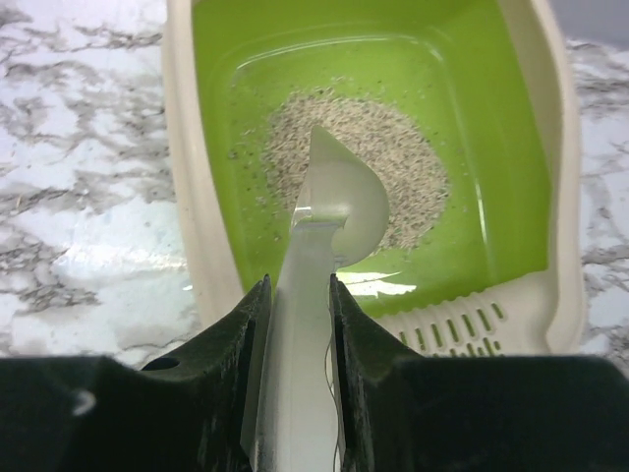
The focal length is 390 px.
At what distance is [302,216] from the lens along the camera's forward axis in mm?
174

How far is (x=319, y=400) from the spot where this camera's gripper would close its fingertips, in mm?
48

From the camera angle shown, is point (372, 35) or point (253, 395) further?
point (372, 35)

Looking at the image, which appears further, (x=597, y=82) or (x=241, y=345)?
(x=597, y=82)

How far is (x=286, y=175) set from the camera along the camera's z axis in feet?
1.185

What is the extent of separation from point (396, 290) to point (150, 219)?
0.237m

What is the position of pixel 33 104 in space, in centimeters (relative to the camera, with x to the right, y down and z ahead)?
(-26.6, -12.5, 35.8)

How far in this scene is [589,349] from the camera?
1.211 feet

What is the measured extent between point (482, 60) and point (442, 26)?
54 mm

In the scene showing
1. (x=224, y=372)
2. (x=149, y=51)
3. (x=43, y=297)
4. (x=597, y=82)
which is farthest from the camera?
(x=597, y=82)

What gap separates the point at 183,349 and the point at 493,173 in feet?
1.092

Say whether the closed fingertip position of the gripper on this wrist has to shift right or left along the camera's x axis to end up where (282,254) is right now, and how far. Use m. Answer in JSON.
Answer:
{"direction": "left", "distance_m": 0.025}

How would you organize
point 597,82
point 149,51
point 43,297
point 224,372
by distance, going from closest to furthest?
point 224,372 → point 43,297 → point 149,51 → point 597,82

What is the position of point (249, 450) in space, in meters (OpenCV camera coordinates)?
(-0.016, 0.051, 0.093)

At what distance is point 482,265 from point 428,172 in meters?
0.103

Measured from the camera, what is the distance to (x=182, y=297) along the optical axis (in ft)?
1.145

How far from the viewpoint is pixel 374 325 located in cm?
9.8

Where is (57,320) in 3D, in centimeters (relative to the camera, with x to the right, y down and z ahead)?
(-23.1, 7.3, 34.0)

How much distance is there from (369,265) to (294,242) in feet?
0.677

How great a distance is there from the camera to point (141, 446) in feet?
0.149

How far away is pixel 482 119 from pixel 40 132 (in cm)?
40.9

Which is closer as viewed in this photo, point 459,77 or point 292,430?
point 292,430

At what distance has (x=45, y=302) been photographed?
1.119 ft

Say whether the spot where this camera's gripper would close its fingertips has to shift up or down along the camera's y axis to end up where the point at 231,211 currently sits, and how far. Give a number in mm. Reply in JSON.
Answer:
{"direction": "up", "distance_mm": 43}

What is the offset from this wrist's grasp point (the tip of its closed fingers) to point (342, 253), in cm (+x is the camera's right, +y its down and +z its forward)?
(1.8, -1.3, 2.9)

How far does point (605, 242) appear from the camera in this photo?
38.2cm

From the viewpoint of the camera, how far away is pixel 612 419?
31mm
